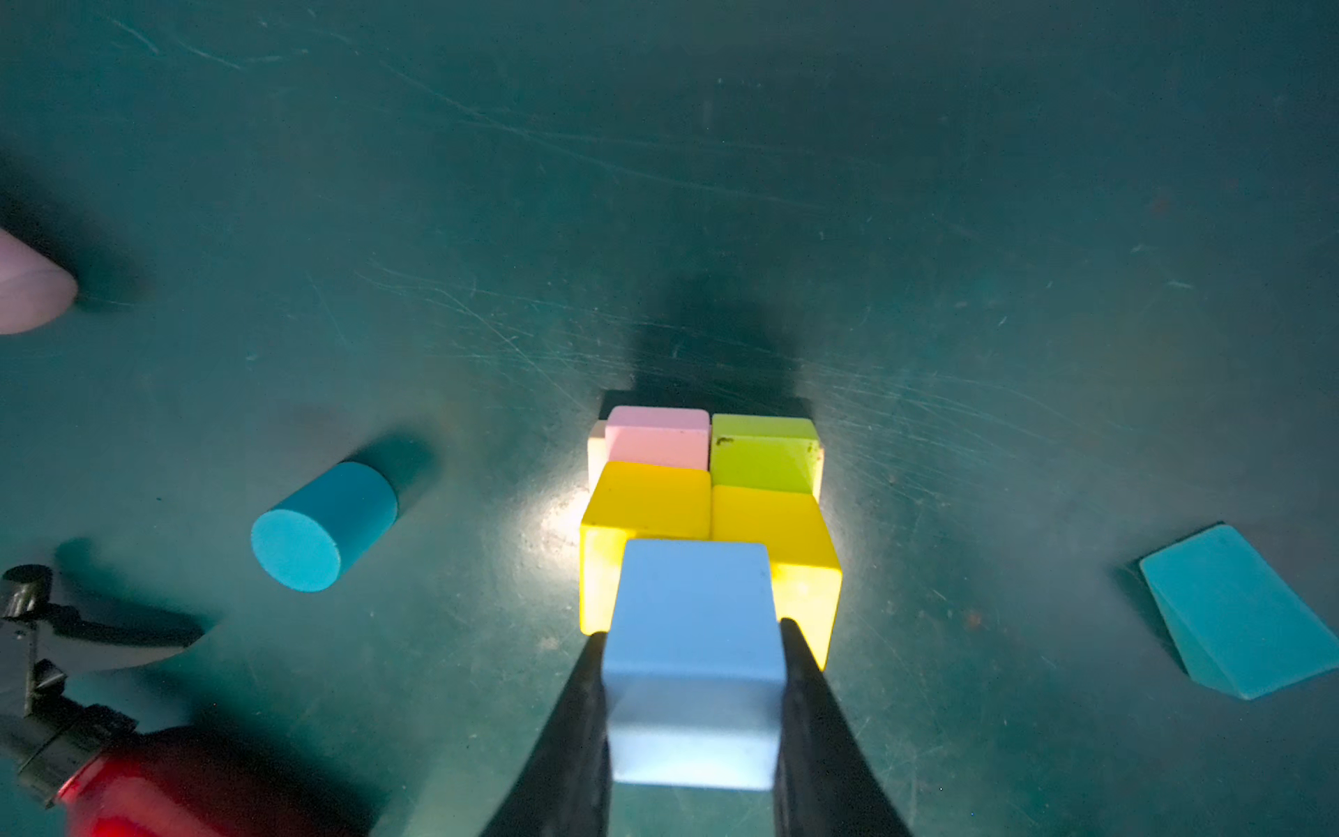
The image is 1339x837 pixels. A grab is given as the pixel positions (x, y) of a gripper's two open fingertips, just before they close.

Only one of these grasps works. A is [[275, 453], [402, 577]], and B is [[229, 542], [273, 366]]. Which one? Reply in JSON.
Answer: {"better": "A", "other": "misses"}

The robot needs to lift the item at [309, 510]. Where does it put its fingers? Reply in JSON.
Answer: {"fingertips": [[295, 454], [397, 563]]}

